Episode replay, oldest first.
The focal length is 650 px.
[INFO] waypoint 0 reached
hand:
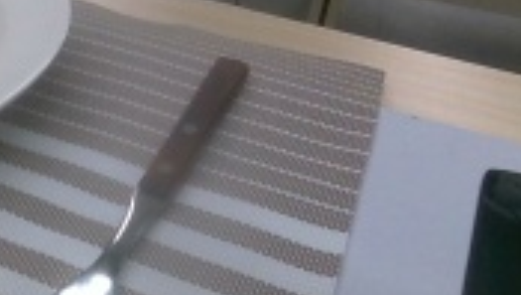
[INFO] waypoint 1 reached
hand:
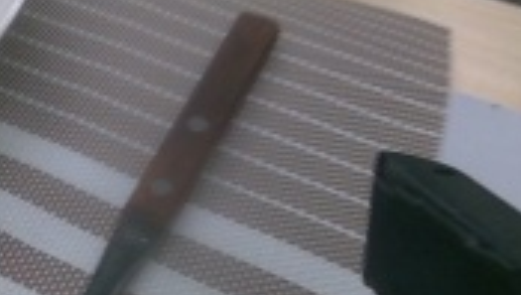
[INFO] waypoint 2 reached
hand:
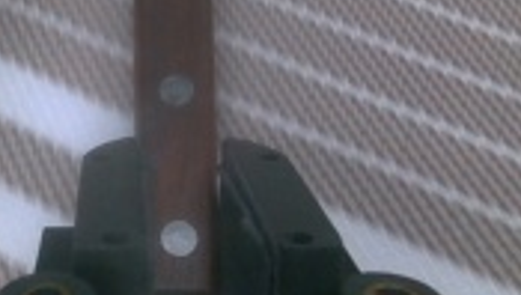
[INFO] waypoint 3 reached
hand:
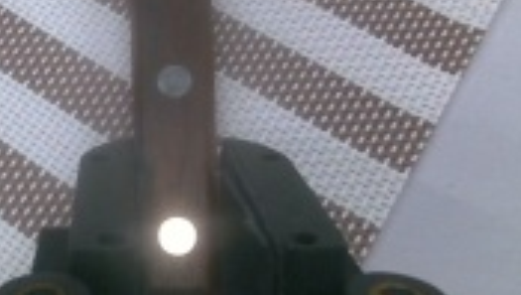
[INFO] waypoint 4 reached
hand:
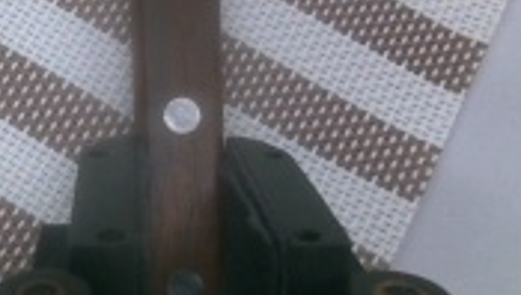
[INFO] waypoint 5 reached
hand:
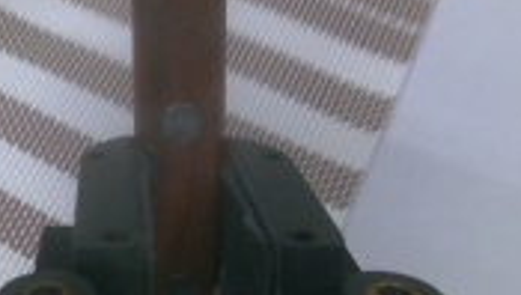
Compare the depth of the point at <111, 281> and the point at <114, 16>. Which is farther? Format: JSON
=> {"value": "point at <114, 16>"}
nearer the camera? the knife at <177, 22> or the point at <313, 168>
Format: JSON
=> {"value": "knife at <177, 22>"}
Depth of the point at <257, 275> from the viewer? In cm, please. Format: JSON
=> {"value_cm": 7.6}
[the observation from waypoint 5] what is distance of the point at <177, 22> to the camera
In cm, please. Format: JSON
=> {"value_cm": 8.5}
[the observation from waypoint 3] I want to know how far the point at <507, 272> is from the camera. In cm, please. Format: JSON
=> {"value_cm": 11.8}
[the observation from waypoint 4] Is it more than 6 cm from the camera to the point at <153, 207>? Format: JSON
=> {"value": true}
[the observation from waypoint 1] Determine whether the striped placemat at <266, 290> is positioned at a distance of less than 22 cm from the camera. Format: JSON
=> {"value": true}
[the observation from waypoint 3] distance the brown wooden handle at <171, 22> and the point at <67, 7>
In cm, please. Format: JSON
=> {"value_cm": 3.5}
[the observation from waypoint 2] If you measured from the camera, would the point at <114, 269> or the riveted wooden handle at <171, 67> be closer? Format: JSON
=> {"value": "point at <114, 269>"}
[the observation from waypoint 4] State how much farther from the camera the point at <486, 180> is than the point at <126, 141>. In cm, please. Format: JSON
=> {"value_cm": 3.2}
